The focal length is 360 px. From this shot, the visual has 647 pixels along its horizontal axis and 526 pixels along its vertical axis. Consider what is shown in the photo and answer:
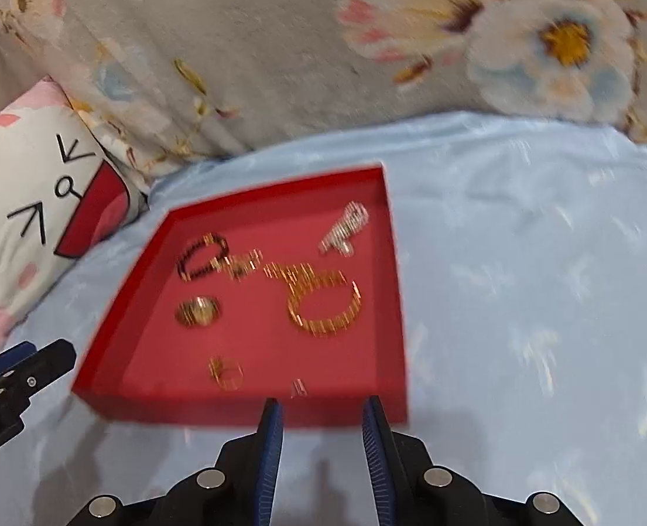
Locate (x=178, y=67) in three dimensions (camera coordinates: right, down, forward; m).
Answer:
(-0.196, -0.280, 0.426)

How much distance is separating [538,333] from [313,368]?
0.533 ft

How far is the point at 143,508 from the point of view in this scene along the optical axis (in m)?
0.063

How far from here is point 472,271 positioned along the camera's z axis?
278 millimetres

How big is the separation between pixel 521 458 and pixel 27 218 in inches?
24.61

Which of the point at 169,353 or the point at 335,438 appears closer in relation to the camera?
the point at 335,438

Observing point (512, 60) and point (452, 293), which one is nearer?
point (452, 293)

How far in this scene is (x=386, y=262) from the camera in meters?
0.305

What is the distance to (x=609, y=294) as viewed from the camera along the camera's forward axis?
0.219m

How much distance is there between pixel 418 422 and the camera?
0.640 ft

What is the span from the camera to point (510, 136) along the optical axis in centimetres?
36.4

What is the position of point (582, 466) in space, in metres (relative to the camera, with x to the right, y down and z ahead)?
(0.150, 0.108, 0.143)

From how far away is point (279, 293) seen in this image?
0.307m

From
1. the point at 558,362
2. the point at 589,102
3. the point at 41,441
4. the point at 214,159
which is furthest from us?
the point at 214,159

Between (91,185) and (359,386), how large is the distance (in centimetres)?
52.7

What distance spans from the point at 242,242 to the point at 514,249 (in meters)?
0.269

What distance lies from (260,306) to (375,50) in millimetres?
323

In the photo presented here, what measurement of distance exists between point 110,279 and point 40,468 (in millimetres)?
253

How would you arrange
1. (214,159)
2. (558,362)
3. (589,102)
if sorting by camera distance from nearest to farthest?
(558,362) < (589,102) < (214,159)

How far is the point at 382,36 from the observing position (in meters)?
0.362

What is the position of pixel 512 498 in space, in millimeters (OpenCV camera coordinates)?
(103, 121, 144)

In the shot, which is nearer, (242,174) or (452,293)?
(452,293)

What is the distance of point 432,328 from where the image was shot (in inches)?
9.70
